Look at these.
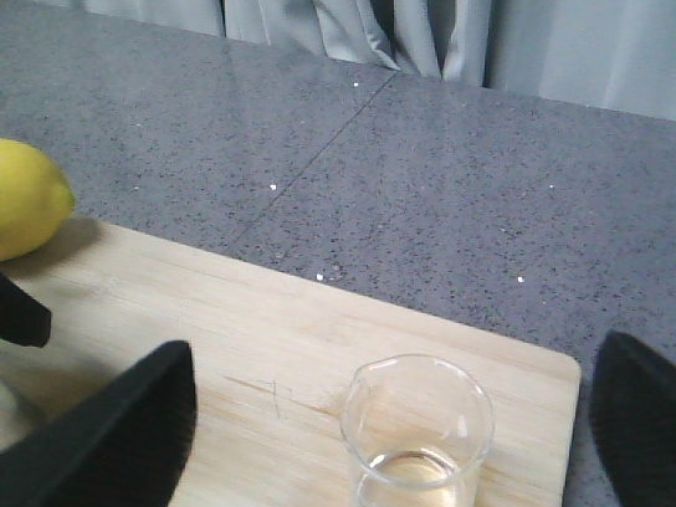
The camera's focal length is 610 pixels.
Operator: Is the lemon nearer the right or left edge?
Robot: left
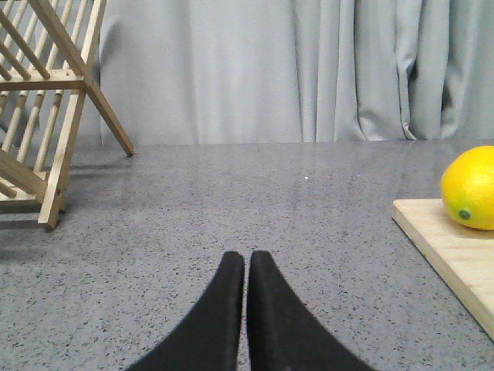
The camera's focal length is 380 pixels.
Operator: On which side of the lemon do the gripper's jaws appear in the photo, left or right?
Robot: left
